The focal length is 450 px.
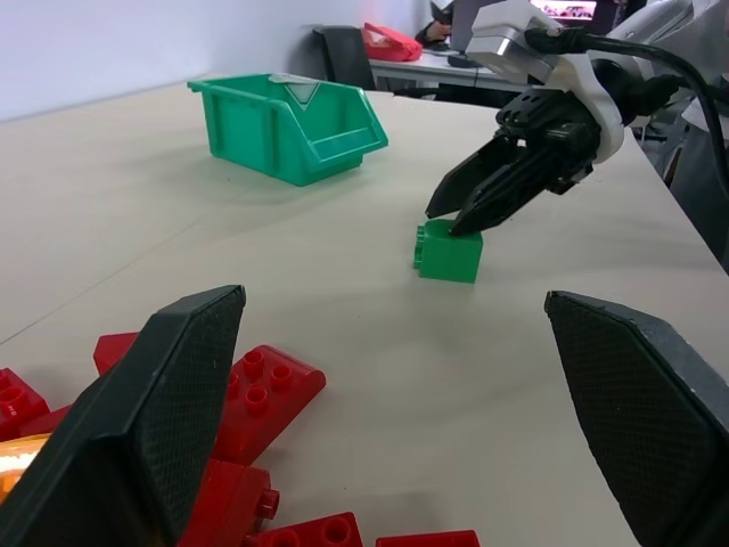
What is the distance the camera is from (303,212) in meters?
0.40

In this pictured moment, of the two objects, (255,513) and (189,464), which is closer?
(189,464)

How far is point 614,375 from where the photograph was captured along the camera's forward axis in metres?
0.08

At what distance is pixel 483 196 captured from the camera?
0.28m

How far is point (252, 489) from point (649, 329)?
0.443ft

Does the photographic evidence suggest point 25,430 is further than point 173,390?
Yes

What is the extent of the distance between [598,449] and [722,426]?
1.07 inches

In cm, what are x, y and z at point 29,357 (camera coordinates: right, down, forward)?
(-17.3, 4.3, 22.9)

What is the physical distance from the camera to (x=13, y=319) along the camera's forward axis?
0.832ft

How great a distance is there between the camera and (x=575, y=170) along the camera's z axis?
28.0 centimetres

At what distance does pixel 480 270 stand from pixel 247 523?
230 millimetres

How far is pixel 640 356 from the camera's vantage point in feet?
0.23

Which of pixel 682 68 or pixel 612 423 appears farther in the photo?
pixel 682 68

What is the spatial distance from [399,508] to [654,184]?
1.650 ft

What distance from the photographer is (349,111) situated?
0.50m

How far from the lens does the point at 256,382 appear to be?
19.8cm

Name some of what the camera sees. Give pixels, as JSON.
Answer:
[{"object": "desk", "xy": [447, 73]}]

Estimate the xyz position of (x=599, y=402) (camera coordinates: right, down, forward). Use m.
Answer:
(0.043, 0.023, 0.081)
